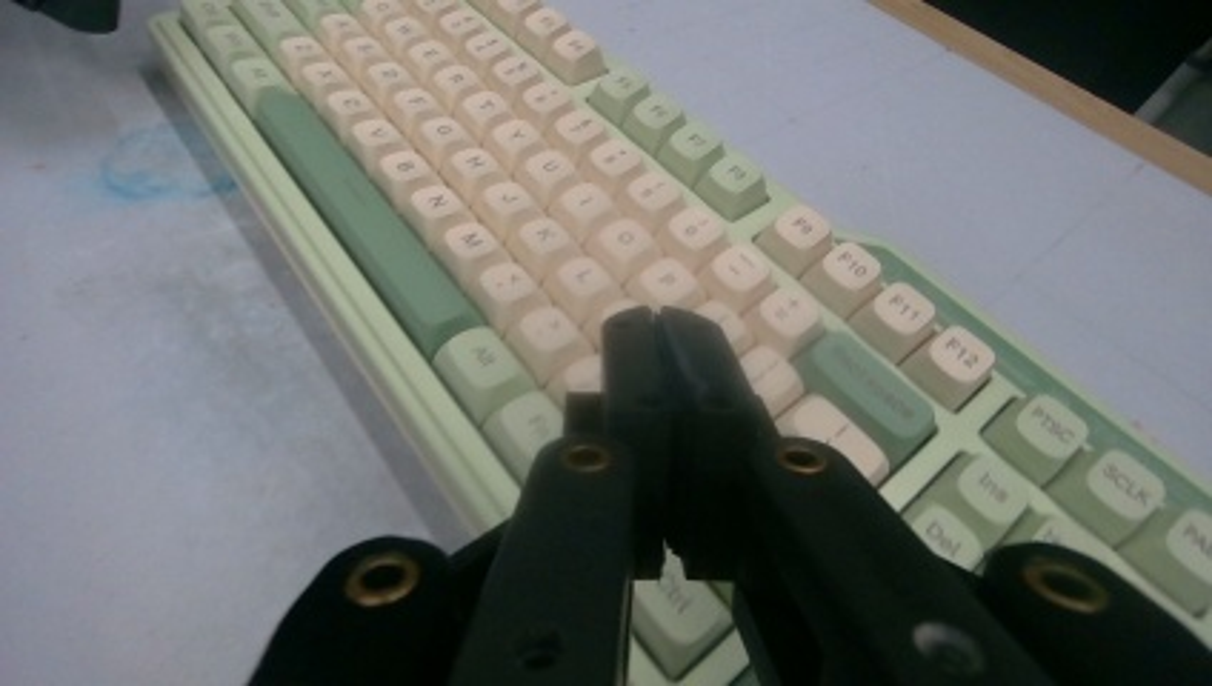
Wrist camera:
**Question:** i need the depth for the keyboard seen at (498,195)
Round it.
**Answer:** 0.19 m, roughly.

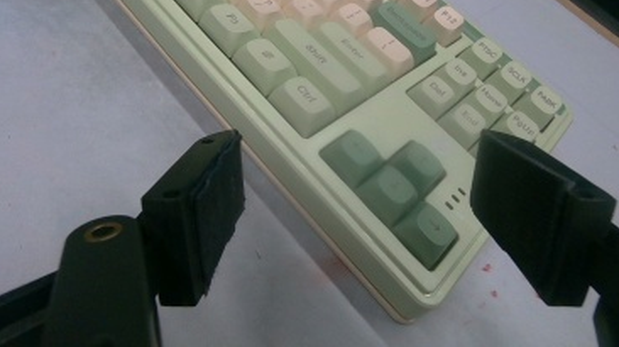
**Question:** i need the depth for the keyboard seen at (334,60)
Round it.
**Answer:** 0.16 m, roughly.

